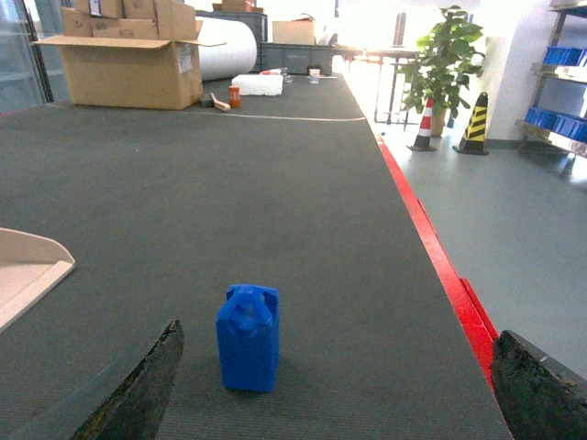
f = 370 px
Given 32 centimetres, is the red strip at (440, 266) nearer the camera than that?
No
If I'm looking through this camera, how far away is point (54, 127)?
About 115.7 centimetres
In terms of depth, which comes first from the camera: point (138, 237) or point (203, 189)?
Point (138, 237)
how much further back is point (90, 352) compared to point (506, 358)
About 26.8 centimetres
